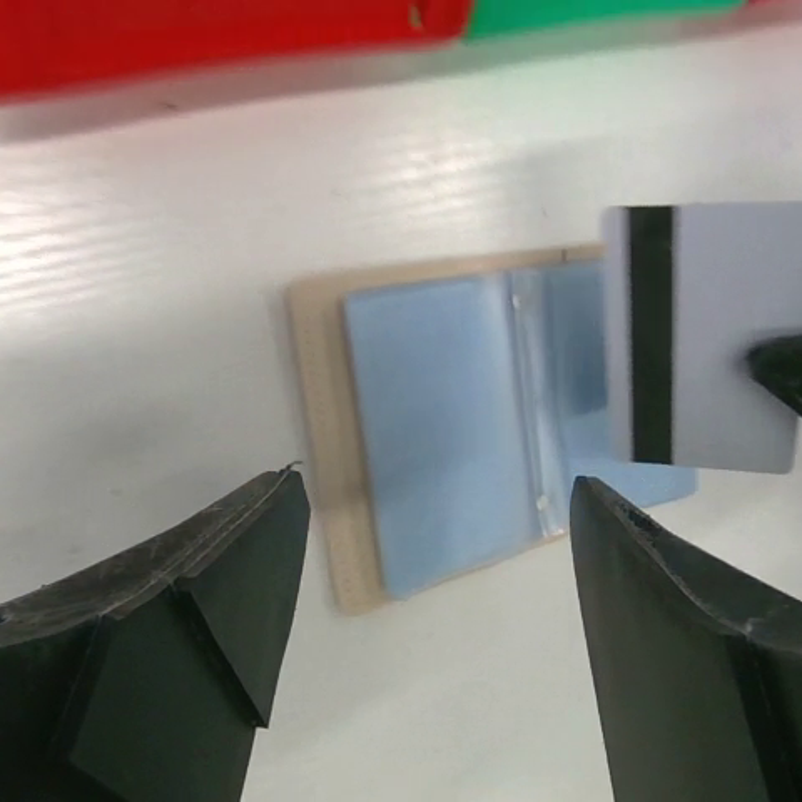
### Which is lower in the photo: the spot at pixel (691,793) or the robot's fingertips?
The spot at pixel (691,793).

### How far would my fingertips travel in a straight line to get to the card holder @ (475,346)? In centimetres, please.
9.7 cm.

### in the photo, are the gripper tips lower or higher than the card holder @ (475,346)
Lower.

